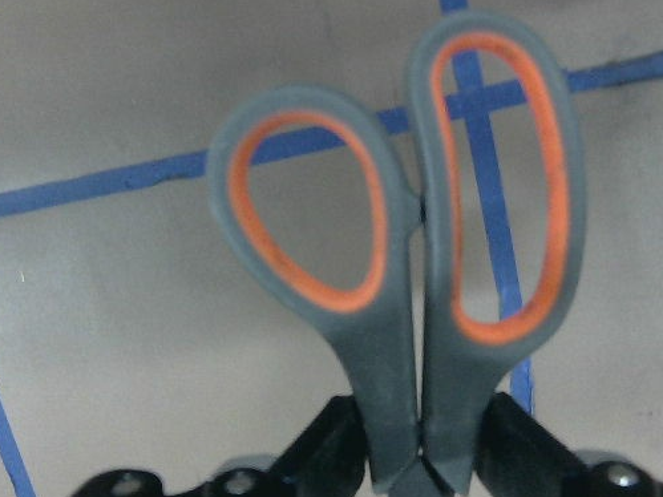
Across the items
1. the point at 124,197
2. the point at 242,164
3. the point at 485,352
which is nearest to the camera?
the point at 485,352

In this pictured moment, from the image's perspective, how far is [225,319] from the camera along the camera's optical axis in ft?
0.820

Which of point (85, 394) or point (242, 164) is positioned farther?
point (85, 394)

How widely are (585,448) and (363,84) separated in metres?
0.170

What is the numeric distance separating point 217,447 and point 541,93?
0.189 meters

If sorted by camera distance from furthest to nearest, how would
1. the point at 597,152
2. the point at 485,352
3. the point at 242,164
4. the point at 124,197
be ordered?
1. the point at 124,197
2. the point at 597,152
3. the point at 242,164
4. the point at 485,352

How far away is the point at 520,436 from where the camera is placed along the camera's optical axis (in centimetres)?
11.7

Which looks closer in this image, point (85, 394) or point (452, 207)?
point (452, 207)

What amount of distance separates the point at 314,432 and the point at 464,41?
0.342ft

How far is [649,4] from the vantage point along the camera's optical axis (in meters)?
0.208

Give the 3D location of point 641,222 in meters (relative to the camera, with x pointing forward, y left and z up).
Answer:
(0.223, -0.114, 0.010)

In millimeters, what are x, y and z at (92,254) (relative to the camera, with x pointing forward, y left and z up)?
(250, 93, -3)

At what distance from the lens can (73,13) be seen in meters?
0.232

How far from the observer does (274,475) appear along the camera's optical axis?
106mm

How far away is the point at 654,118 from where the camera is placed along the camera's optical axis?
0.705 ft

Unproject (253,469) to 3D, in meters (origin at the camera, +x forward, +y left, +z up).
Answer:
(0.107, 0.013, -0.038)

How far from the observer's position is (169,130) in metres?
0.237

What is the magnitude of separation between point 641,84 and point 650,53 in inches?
0.41

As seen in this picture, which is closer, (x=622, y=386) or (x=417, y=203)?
(x=417, y=203)

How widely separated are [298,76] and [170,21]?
49mm

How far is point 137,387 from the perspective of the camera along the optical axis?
26.0cm

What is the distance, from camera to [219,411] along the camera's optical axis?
25.8cm

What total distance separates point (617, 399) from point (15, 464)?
25.6cm
